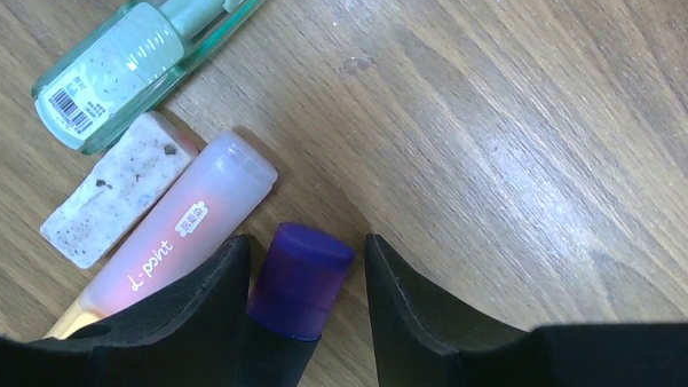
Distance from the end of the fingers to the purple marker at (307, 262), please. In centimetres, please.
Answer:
1.1 cm.
